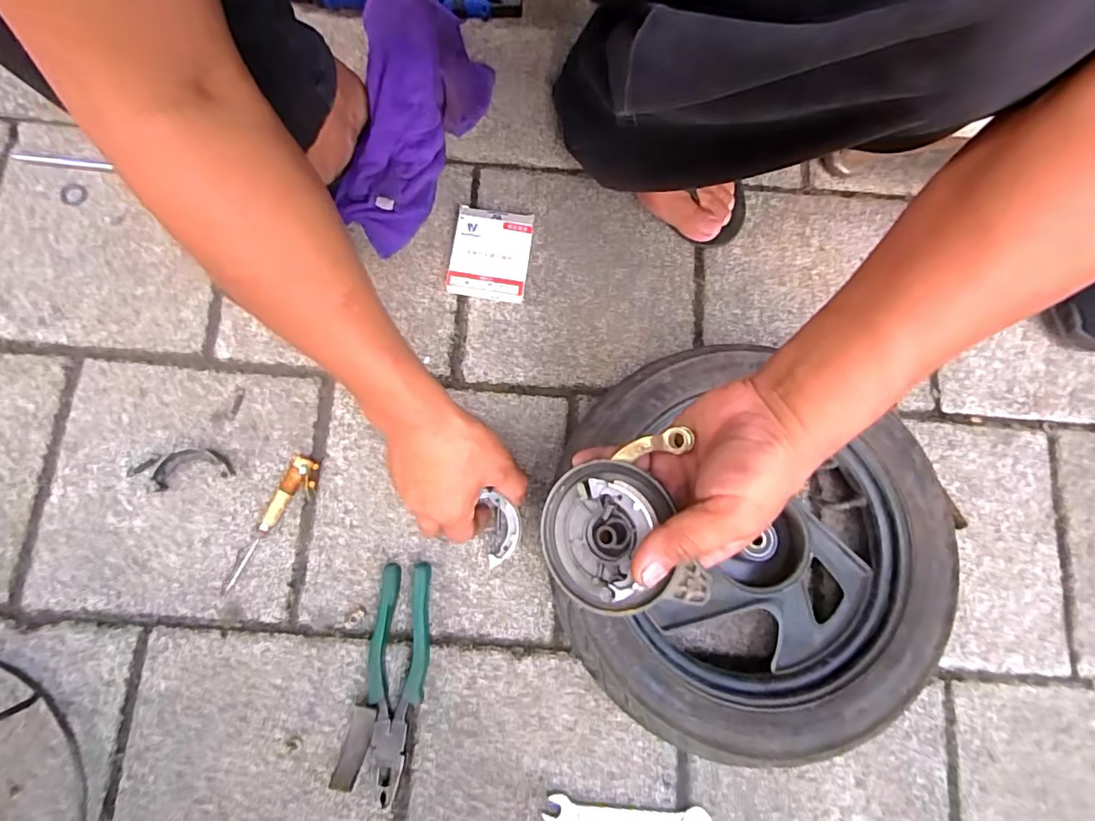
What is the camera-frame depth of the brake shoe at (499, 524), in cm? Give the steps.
Opposite edges: (486, 488), (498, 566)
Physical size across the view ~ 7.5 cm
Size in pixels = sqrt((498 - 486)**2 + (566 - 488)**2) = 79 px
Focal length ~ 520 px
Distance from the camera = focal length * physical size / size in pixels = 520 * 7.5 / 79 = 49.4 cm
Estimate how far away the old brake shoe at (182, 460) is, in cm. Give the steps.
Opposite edges: (150, 478), (231, 461)
Physical size across the view ~ 7.9 cm
Size in pixels = sqrt((231 - 150)**2 + (478 - 461)**2) = 83 px
Distance from the camera = focal length * physical size / size in pixels = 520 * 7.9 / 83 = 49.5 cm
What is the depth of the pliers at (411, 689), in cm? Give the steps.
Opposite edges: (396, 563), (387, 807)
Physical size across the view ~ 22.1 cm
Size in pixels = sqrt((396 - 387)**2 + (807 - 563)**2) = 244 px
Distance from the camera = focal length * physical size / size in pixels = 520 * 22.1 / 244 = 47.1 cm
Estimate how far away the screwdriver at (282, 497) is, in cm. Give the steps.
Opposite edges: (301, 454), (225, 593)
Physical size across the view ~ 15.3 cm
Size in pixels = sqrt((301 - 225)**2 + (593 - 454)**2) = 158 px
Distance from the camera = focal length * physical size / size in pixels = 520 * 15.3 / 158 = 50.4 cm
